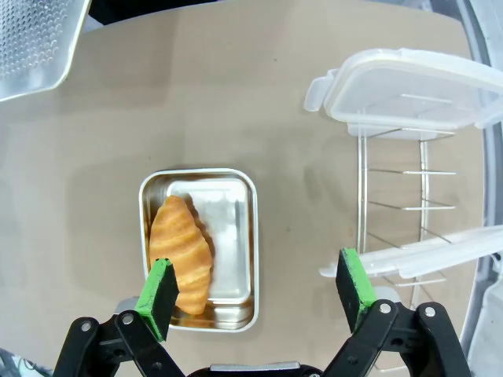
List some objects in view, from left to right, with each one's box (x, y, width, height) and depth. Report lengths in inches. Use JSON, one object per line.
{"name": "metal tray", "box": [139, 168, 120, 164], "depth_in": 13.5}
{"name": "croissant", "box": [149, 196, 64, 119], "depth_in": 11.8}
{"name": "clear plastic lid", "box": [304, 49, 199, 81], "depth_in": 8.3}
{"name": "metal wire rack", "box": [357, 127, 100, 182], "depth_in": 13.0}

